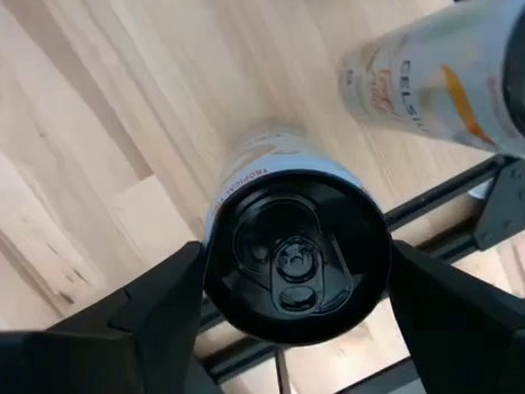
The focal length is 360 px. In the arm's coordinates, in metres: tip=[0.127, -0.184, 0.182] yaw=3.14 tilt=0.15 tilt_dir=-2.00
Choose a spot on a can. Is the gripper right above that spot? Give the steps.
Can: pixel (299, 237)
Going straight down, the gripper lands at: (301, 253)
Error right in the image ≈ -0.001 m
Error up in the image ≈ 0.006 m
Image right, in the arm's axes = (cos(yaw), sin(yaw)) = (cos(3.14), sin(3.14)) = (-1.000, 0.002)
Image up, in the arm's axes = (-sin(yaw), cos(yaw)) = (-0.002, -1.000)
Move = error right * image right + error up * image up = -0.001 * (-1.000, 0.002) + 0.006 * (-0.002, -1.000) = (0.001, -0.006) m
New position = tip + move = (0.127, -0.184) + (0.001, -0.006) = (0.128, -0.190) m
Length of the move = sqrt(0.001^2 + (-0.006)^2) = 0.006 m
Lined up (within 0.02 m)? 0.006 < 0.02, so yes
